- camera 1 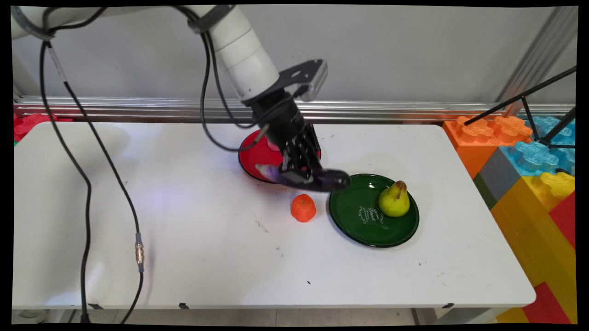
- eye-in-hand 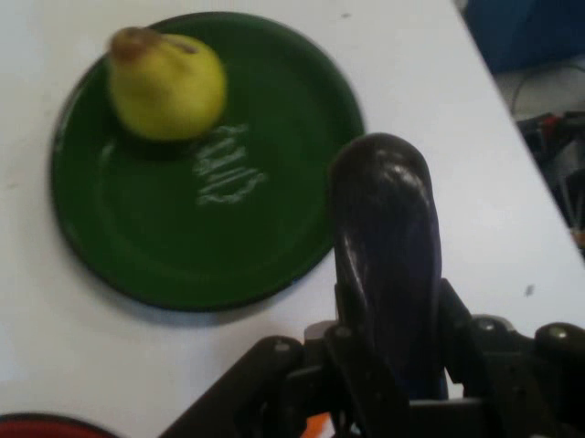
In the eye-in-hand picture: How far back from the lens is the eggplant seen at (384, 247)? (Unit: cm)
Approx. 16.1 centimetres
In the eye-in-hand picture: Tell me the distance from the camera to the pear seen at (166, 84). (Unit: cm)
Approx. 36.4 centimetres
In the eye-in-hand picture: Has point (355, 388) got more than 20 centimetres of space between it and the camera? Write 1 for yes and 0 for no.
0
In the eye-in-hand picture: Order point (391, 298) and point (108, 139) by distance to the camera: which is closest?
Point (391, 298)
